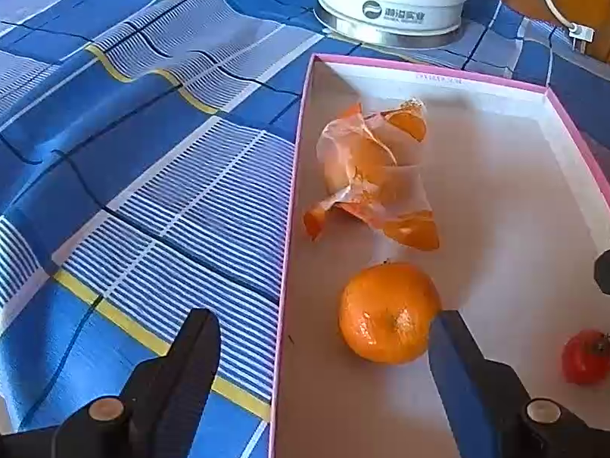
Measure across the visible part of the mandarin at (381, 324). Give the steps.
Physical size ≈ 4.1 cm
Opposite edges: (369, 361), (403, 263)
Size in the image = sqrt((403 - 369)^2 + (361 - 263)^2) = 104 px
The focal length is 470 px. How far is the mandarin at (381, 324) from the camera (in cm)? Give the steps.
Distance = focal length * physical size / size in the image = 470 * 4.1 / 104 = 18.5 cm
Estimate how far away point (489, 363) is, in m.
0.089
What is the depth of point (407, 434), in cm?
16.6
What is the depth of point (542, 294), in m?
0.220
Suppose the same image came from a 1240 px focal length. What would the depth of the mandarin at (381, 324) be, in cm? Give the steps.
Distance = focal length * physical size / size in the image = 1240 * 4.1 / 104 = 48.9 cm
